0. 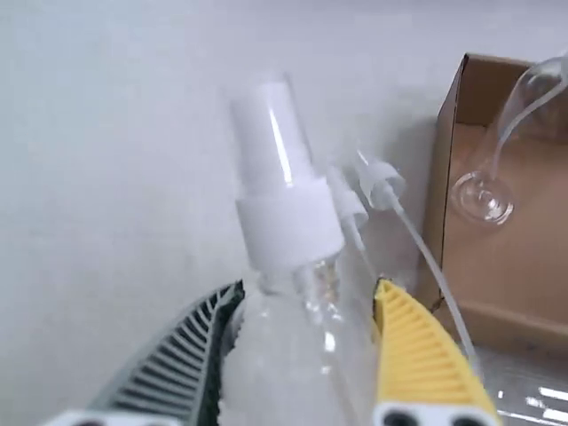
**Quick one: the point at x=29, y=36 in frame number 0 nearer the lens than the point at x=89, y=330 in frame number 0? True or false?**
false

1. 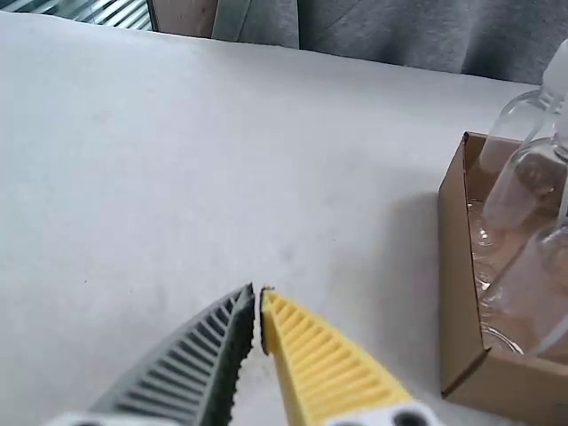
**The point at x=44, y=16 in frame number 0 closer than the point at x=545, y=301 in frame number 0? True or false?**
false

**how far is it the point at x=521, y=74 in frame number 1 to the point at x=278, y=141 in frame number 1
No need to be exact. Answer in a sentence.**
The direct distance between the point at x=521, y=74 in frame number 1 and the point at x=278, y=141 in frame number 1 works out to 28 centimeters.

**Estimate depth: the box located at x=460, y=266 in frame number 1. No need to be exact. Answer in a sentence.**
The box located at x=460, y=266 in frame number 1 lies at roughly 22 centimeters from the camera.

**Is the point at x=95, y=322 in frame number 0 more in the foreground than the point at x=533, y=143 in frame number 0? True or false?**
true

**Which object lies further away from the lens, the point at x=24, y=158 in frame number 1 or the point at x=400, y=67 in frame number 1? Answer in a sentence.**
From the camera's viewpoint, the farther of the point at x=24, y=158 in frame number 1 and the point at x=400, y=67 in frame number 1 is the point at x=400, y=67 in frame number 1.

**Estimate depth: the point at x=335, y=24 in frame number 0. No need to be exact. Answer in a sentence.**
Along the camera's viewing axis, the point at x=335, y=24 in frame number 0 is 33 centimeters out.

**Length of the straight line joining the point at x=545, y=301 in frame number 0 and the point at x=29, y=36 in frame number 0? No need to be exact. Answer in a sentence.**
The 3D distance between the point at x=545, y=301 in frame number 0 and the point at x=29, y=36 in frame number 0 comes to 43 centimeters.

